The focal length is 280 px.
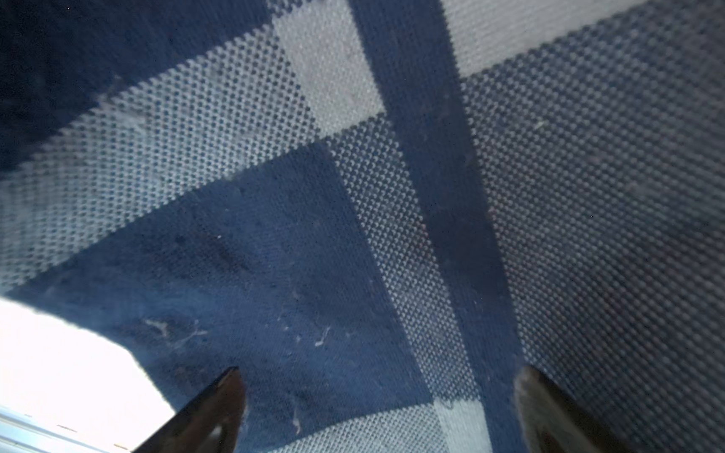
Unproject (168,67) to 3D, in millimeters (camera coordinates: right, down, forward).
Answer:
(-54, -42, 82)

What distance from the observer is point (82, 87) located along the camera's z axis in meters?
0.09

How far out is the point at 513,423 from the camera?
0.11 metres

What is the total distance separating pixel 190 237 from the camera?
0.11 meters

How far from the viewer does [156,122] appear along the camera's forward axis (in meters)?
0.09

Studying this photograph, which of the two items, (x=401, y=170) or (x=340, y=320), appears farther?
(x=340, y=320)

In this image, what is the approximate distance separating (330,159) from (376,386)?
0.300ft

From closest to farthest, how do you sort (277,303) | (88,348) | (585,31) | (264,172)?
(585,31) < (264,172) < (277,303) < (88,348)

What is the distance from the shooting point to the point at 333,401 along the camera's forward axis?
127 mm

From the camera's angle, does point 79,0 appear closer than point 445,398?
Yes

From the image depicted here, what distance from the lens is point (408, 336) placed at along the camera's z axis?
0.11 metres

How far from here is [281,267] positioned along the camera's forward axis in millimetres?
112

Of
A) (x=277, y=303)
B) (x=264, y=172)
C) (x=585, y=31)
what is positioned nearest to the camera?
(x=585, y=31)

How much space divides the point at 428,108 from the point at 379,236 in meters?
0.04

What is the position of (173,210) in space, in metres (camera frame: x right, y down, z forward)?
(-0.067, -0.005, 0.103)

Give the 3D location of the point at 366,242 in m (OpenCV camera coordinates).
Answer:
(0.002, 0.005, 0.103)

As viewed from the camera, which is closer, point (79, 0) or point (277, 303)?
point (79, 0)

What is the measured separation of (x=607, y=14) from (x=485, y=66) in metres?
0.03

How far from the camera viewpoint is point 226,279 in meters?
0.12

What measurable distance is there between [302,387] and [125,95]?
0.386 ft

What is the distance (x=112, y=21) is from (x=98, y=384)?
0.20 m

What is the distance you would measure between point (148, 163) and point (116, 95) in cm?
1.9

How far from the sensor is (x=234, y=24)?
7.7cm
